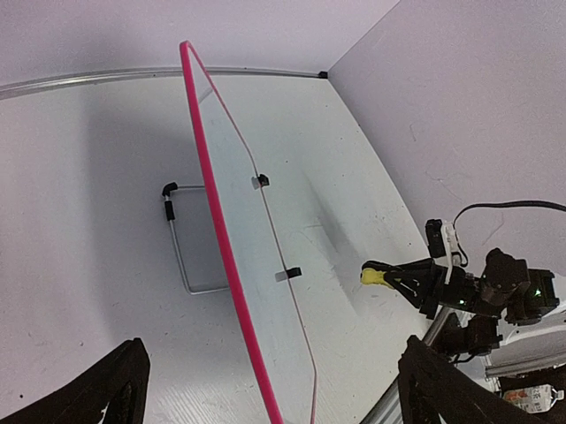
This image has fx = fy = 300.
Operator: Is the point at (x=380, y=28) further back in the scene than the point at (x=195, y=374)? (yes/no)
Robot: yes
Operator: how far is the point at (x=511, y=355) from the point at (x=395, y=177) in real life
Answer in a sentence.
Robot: It's about 653 mm.
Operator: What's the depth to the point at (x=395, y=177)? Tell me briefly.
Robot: Somewhere near 774 mm.
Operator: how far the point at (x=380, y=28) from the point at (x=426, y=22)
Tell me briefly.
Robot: About 134 mm, straight-line.
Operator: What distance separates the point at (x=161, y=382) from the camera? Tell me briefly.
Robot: Estimated at 296 mm.
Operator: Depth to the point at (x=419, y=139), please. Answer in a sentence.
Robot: The point at (x=419, y=139) sits about 707 mm away.
